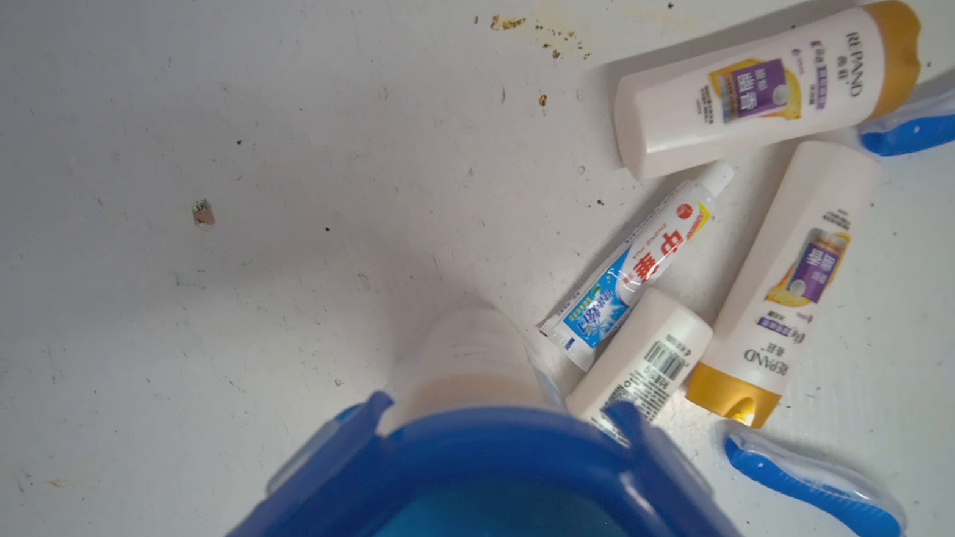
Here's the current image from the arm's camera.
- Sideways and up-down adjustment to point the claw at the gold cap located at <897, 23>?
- 168 mm right, 107 mm up
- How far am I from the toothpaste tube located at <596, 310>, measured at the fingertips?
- 122 mm
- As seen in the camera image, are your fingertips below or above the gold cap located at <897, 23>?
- below
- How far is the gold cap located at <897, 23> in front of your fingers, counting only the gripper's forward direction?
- 124 mm
